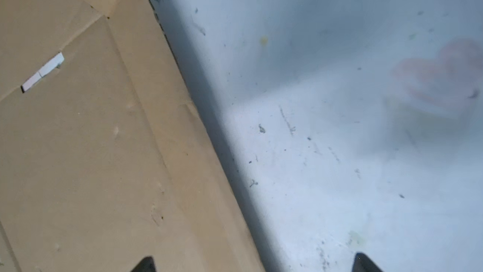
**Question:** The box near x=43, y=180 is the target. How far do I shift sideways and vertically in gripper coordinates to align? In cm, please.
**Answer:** 17.1 left, 4.5 down

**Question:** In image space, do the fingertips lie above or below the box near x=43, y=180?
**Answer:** below

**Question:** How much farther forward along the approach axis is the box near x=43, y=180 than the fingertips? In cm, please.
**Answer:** 10.8

